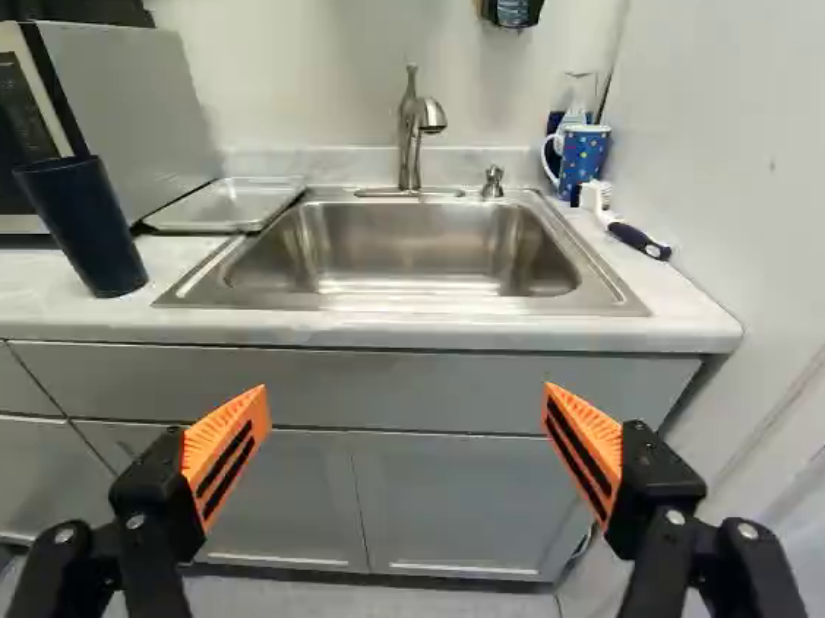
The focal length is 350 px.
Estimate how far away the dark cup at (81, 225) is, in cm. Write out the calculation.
True size ≈ 7.6 cm
Opposite edges: (57, 241), (116, 203)
Size in the image = √((116 − 57)² + (241 − 203)²) = 70 px
Distance = focal length × true size ÷ size in the image = 350 × 7.6 ÷ 70 = 38.0 cm
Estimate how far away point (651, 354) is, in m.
0.396
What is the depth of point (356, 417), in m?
0.471
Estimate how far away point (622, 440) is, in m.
0.128
